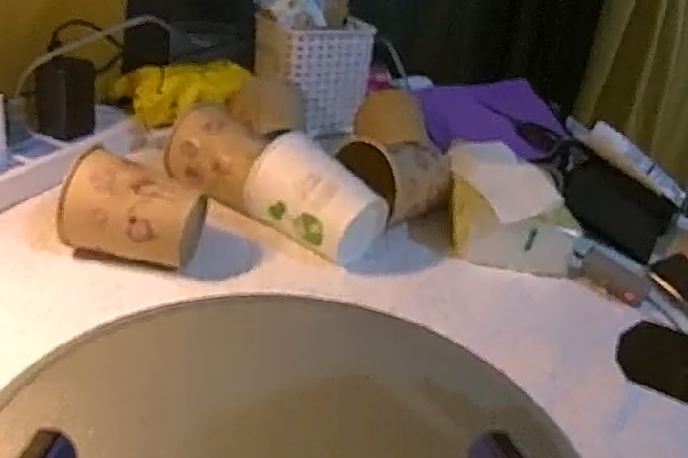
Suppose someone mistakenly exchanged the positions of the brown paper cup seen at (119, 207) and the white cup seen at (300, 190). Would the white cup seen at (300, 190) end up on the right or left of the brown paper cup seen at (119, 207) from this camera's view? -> Left.
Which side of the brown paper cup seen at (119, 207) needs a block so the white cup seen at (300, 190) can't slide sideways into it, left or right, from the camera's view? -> Right.
